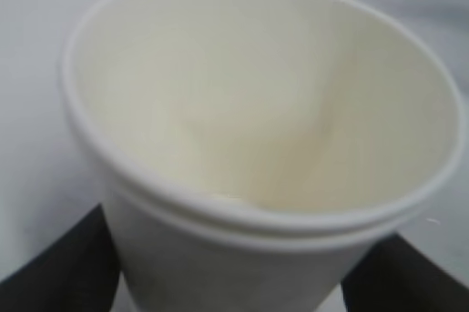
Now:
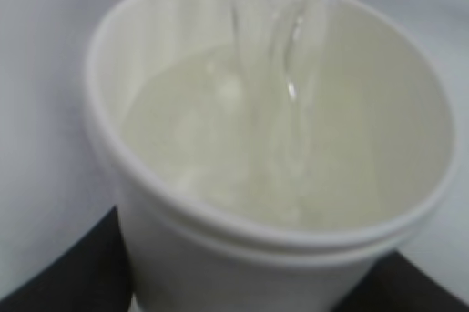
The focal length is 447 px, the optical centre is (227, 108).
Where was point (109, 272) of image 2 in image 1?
on the gripper
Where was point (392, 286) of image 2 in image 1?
on the gripper
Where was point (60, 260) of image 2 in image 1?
on the gripper
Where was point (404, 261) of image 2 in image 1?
on the gripper
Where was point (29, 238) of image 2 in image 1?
[97, 192]
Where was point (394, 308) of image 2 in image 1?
on the gripper
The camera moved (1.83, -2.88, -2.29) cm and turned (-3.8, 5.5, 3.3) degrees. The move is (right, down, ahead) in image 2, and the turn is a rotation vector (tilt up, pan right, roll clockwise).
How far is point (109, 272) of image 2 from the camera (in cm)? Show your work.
Match in image 1: it moves with the camera, so can't triangulate
Estimated depth ≈ 9.3 cm
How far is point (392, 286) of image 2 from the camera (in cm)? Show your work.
Match in image 1: it moves with the camera, so can't triangulate
Estimated depth ≈ 8.2 cm
